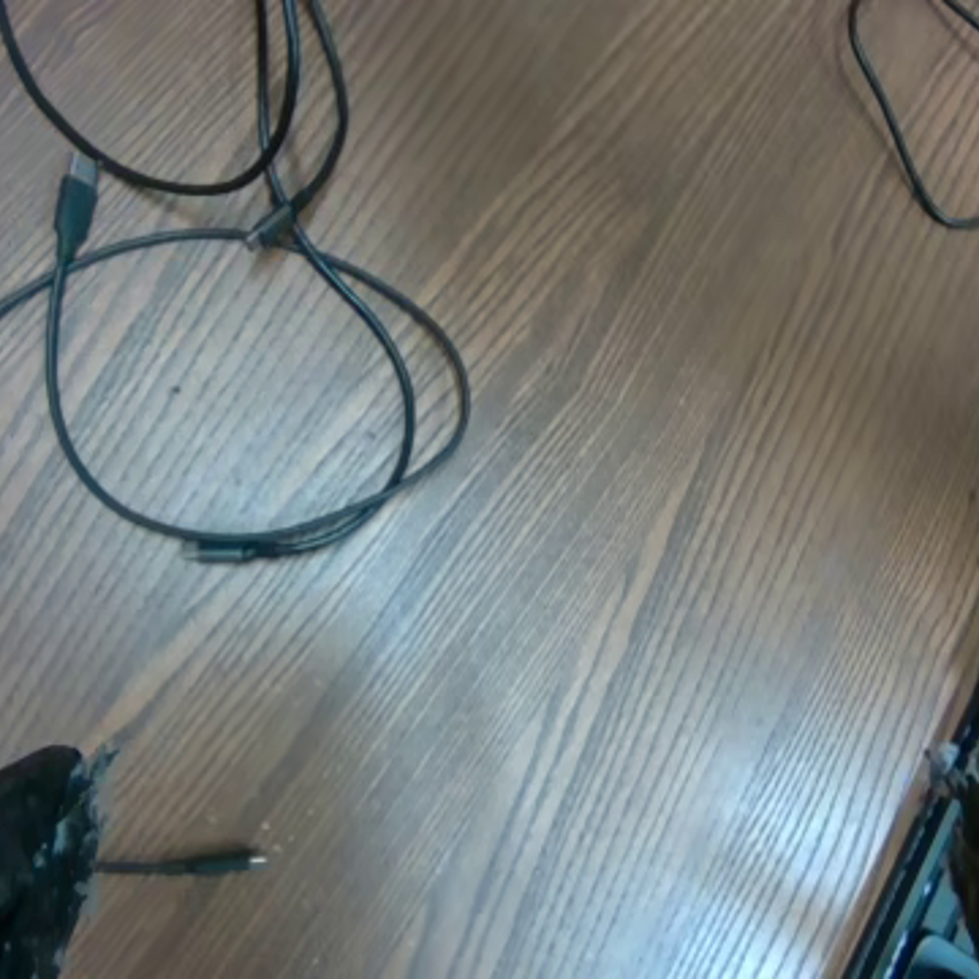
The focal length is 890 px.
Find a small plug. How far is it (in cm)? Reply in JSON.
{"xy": [77, 199], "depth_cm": 40.5}
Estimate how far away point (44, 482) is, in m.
0.387
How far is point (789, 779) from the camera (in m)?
0.454
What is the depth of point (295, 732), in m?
0.398
